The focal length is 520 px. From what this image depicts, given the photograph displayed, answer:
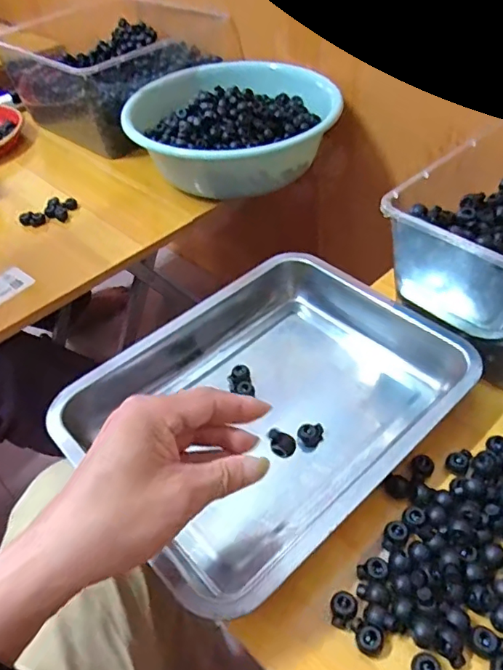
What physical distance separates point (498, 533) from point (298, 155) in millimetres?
515

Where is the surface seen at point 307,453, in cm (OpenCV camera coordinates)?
(4.9, 10.3, 45.3)

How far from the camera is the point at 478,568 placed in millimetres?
357

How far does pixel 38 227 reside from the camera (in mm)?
737

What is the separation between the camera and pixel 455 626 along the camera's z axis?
0.336m

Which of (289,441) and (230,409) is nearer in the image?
(230,409)

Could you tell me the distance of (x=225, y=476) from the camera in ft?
0.970

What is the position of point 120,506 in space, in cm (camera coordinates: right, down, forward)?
(-6.4, 8.3, 25.4)

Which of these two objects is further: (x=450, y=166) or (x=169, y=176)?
(x=169, y=176)

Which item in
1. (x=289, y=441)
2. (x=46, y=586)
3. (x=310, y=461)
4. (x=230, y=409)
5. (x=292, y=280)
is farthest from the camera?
(x=292, y=280)

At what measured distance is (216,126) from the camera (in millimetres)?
705

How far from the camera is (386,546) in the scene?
380 millimetres

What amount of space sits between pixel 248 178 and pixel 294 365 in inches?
11.61

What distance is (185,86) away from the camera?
0.800 m

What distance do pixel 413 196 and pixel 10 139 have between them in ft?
2.205

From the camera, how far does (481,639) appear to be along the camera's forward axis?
33.2cm

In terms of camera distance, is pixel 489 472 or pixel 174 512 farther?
pixel 489 472

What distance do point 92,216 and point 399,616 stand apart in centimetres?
64.4

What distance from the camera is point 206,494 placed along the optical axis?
0.929 feet

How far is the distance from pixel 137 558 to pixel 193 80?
747 mm

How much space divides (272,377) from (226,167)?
31.1 centimetres

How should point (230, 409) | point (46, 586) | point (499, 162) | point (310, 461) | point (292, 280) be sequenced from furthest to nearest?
1. point (499, 162)
2. point (292, 280)
3. point (310, 461)
4. point (230, 409)
5. point (46, 586)

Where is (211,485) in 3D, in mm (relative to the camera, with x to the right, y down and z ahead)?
(-22, 82, 287)
